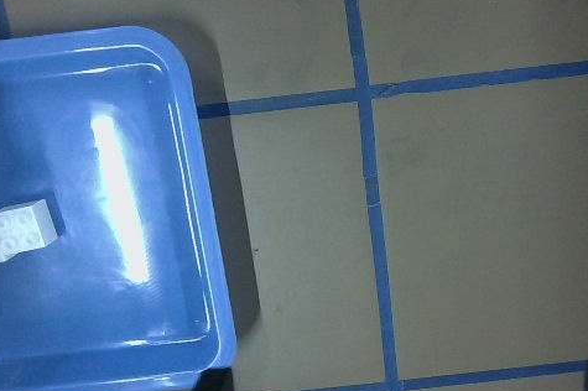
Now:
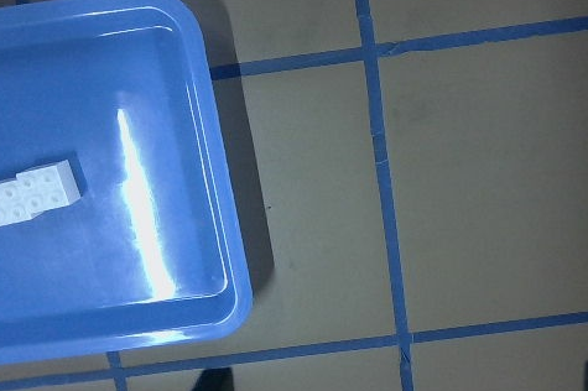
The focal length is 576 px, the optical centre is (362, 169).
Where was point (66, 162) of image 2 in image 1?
[43, 202]
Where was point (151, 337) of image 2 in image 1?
[130, 383]
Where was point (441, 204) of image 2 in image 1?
[434, 249]
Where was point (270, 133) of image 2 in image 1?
[259, 173]
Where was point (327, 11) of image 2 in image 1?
[320, 51]
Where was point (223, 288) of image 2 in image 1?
[206, 333]
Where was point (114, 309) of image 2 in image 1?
[92, 353]
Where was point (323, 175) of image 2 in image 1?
[313, 217]
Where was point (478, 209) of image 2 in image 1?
[472, 255]
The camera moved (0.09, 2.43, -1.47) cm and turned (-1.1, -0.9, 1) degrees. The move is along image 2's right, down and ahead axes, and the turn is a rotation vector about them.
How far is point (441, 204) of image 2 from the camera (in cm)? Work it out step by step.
Match in image 1: (434, 249)
Lens distortion: small
Without the rotation = (434, 249) rotated by (1.1, 0.9, -1) degrees = (444, 237)
Parallax in y = 237 - 204 = 33 px
Pixels from centre = 237 - 169 = 68 px
Depth = (focal length * move down - pixels from centre * move ahead) / parallax = (576 * 2.43 - 68 * (-1.47)) / 33 = (1399.68 - (-99.96)) / 33 = 1499.64 / 33 = 45.4 cm
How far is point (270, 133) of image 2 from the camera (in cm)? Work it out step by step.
Match in image 1: (259, 173)
Lens distortion: small
Without the rotation = (259, 173) rotated by (1.1, 0.9, -1) degrees = (268, 164)
Parallax in y = 164 - 133 = 31 px
Pixels from centre = 164 - 169 = -5 px
Depth = (focal length * move down - pixels from centre * move ahead) / parallax = (576 * 2.43 - (-5) * (-1.47)) / 31 = (1399.68 - 7.35) / 31 = 1392.33 / 31 = 44.9 cm
